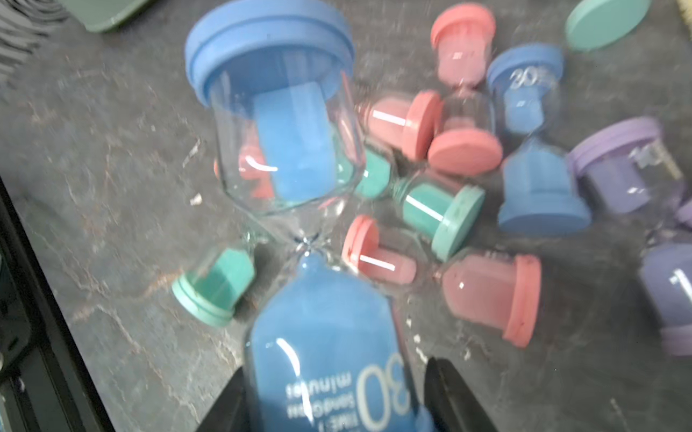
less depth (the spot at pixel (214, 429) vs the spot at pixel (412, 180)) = spot at pixel (214, 429)
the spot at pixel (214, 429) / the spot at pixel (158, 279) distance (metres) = 0.249
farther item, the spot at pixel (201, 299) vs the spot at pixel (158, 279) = spot at pixel (158, 279)
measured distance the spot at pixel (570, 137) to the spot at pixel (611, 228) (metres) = 0.057
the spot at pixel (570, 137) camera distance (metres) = 0.227
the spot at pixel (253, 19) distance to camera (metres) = 0.074
